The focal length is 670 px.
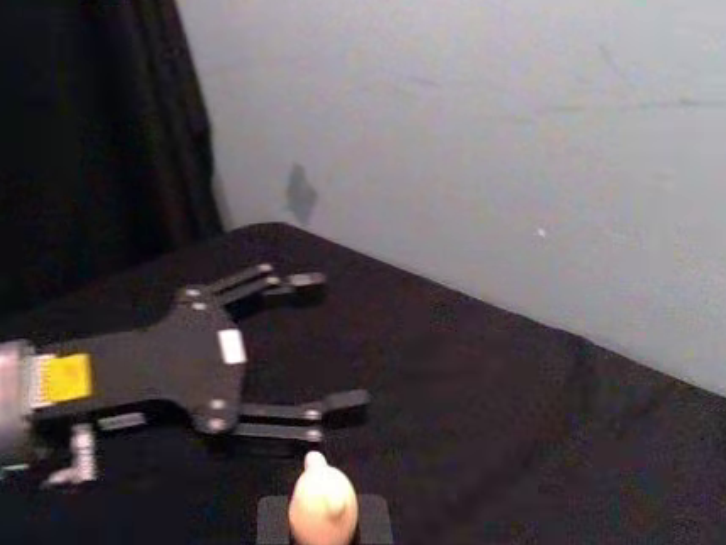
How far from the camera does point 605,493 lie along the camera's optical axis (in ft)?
1.224

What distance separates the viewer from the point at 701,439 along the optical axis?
0.402 m

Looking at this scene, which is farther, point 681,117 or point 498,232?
point 498,232

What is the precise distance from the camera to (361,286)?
0.637 meters

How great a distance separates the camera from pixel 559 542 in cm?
34.6

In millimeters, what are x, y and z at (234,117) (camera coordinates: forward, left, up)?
(828, 161, 192)

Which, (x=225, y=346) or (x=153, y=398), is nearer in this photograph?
(x=153, y=398)

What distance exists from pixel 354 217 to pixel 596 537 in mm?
425

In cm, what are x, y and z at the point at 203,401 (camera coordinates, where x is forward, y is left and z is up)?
(28.2, 6.9, -5.6)

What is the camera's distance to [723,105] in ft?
1.260

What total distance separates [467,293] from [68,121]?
55.4cm

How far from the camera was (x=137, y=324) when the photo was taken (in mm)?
632

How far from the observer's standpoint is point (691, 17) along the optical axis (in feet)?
1.246

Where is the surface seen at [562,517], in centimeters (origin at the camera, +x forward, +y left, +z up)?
(36.1, -10.6, -13.1)

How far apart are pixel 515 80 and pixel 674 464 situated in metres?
0.268

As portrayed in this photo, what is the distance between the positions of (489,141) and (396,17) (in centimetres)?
12.8

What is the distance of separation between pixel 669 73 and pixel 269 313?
0.366 meters

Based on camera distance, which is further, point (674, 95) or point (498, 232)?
point (498, 232)

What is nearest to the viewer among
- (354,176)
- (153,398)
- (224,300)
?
(153,398)

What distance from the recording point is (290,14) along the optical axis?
659 millimetres

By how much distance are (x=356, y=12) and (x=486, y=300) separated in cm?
27.2

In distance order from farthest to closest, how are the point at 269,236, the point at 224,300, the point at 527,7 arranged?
the point at 269,236 → the point at 527,7 → the point at 224,300

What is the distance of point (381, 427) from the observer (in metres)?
0.448
